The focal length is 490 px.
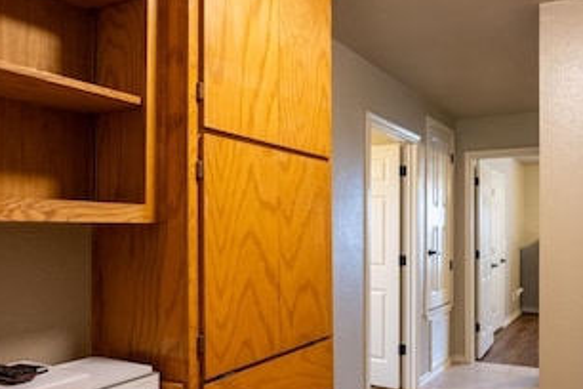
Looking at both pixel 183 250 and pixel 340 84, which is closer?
pixel 183 250

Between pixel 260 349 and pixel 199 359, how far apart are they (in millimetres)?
248

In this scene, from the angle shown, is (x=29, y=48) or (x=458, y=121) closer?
(x=29, y=48)

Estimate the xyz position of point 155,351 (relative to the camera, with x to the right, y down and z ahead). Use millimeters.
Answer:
(-380, 466, 1510)

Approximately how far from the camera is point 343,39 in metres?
2.93

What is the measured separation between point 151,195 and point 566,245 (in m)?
1.76

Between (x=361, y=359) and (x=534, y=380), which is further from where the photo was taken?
(x=534, y=380)

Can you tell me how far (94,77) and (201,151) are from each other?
439mm

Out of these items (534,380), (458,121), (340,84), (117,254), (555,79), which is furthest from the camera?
(458,121)

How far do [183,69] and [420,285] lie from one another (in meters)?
2.93

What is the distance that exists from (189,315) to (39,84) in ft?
2.27

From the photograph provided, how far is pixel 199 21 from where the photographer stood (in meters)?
1.54

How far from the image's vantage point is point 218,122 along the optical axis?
156cm

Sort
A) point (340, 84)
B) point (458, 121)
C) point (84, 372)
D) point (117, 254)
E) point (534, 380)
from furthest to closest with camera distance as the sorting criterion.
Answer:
point (458, 121) → point (534, 380) → point (340, 84) → point (117, 254) → point (84, 372)

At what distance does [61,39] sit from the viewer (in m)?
1.65

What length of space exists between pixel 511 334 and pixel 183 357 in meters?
5.16

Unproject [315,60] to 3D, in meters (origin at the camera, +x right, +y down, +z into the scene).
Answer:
(0.11, -0.52, 1.98)

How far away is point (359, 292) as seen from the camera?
3.04m

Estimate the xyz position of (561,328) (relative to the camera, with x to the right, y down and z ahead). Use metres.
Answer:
(1.27, 0.63, 2.06)

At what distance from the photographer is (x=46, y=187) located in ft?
5.24

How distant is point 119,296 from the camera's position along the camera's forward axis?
1.61 m

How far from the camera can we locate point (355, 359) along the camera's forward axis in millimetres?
3008

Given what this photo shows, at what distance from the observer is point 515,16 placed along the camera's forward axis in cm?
239
